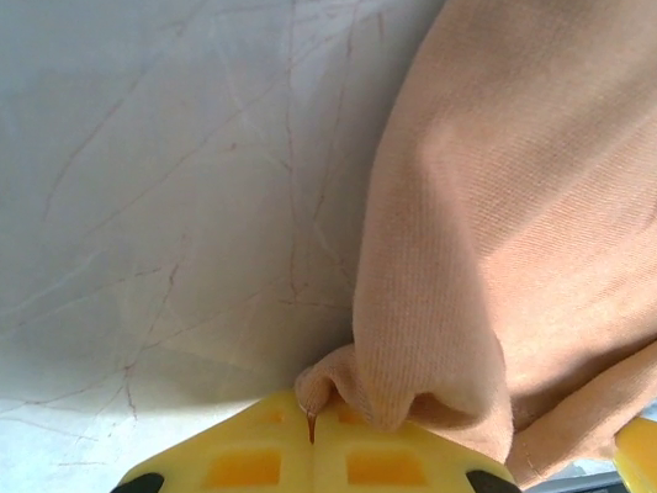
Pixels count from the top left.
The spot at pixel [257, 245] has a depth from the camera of 65 mm.
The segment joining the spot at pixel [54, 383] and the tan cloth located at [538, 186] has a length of 76 mm.
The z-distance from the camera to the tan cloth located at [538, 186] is 67 mm.
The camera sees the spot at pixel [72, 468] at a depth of 91 mm.
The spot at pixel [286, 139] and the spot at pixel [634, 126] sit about 47 mm from each other.
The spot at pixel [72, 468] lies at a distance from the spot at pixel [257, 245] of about 64 mm.
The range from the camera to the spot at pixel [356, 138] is 58 mm.
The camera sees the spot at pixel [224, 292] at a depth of 70 mm.
